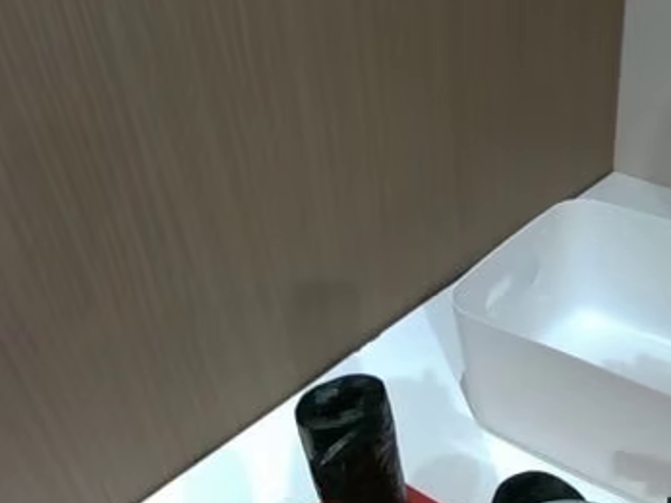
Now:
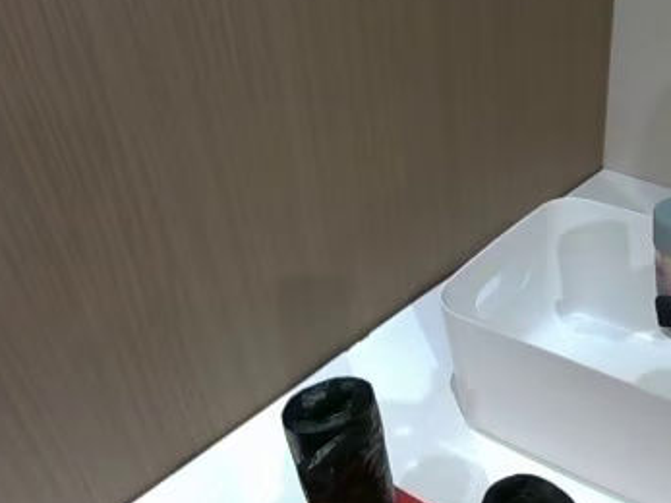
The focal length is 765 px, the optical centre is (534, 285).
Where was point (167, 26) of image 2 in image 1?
[183, 28]
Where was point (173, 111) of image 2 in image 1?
[188, 112]
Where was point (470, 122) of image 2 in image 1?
[482, 125]
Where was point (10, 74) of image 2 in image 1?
[30, 75]
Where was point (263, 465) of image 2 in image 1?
[275, 463]
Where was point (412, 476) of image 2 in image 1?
[423, 474]
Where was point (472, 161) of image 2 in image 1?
[483, 163]
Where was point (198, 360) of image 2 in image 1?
[211, 359]
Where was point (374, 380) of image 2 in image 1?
[385, 377]
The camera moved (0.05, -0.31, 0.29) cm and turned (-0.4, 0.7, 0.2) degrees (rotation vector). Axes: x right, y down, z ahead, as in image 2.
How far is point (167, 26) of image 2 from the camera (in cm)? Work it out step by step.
In image 1: (183, 28)
Lens distortion: small
With the camera's turn undone = (183, 28) rotated by (0.4, -0.7, -0.2) degrees = (170, 22)
Parallax in y = 22 - 26 = -4 px, too small to triangulate
Estimated depth: about 44.1 cm
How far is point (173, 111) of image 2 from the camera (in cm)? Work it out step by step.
In image 1: (188, 112)
Lens distortion: small
With the camera's turn undone = (188, 112) rotated by (0.4, -0.7, -0.2) degrees = (175, 107)
Parallax in y = 107 - 111 = -4 px, too small to triangulate
Estimated depth: about 46.2 cm
